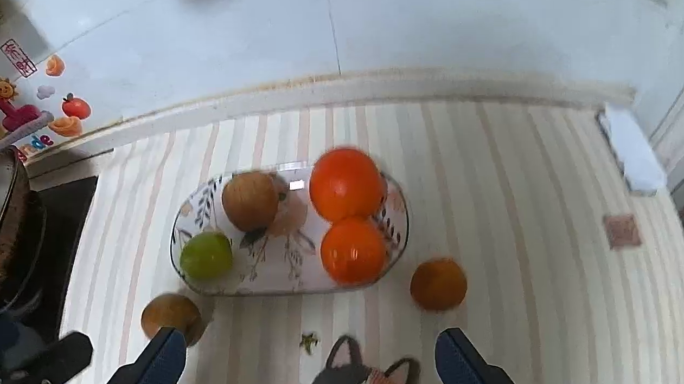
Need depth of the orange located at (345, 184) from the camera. It's 31 centimeters away.
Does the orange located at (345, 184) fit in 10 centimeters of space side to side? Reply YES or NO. YES
